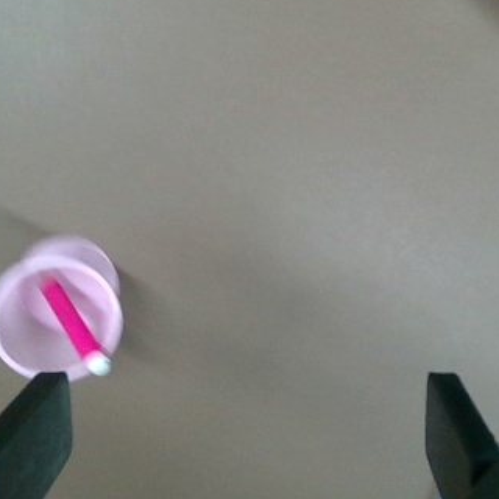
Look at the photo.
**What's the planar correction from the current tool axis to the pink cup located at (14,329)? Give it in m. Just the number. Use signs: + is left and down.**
[0.199, 0.076]

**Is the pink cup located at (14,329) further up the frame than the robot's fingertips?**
yes

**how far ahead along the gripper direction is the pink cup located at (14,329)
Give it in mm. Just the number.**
290

